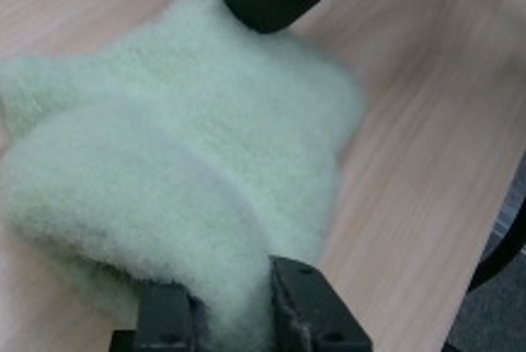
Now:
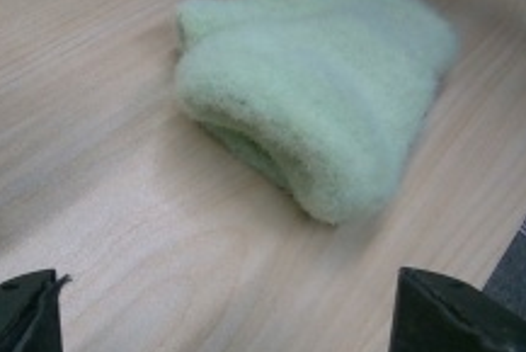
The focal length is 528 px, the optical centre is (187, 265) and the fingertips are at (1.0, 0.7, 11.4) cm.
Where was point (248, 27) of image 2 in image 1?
[98, 108]
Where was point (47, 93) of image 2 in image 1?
out of view
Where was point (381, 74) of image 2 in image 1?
[272, 178]
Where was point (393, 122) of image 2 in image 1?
[290, 254]
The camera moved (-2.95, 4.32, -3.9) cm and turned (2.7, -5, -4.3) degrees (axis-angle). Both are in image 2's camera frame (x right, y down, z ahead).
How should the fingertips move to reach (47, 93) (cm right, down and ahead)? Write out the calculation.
Match in image 1: out of view, so can't triangulate
Depth ~ 15.4 cm
Right of the camera = (x - centre x) * depth / focal length = (47 - 187) * 15.4 / 528 = -4.1 cm
Down from the camera = (y - centre y) * depth / focal length = (93 - 265) * 15.4 / 528 = -5.0 cm
From the fingertips = (right, down, depth) - fingertips = (-4.1, -5.0, 15.4) - (1.0, 0.7, 11.4) = (-5.1, -5.7, 4.0) cm
Is that point where the fingertips would close? no
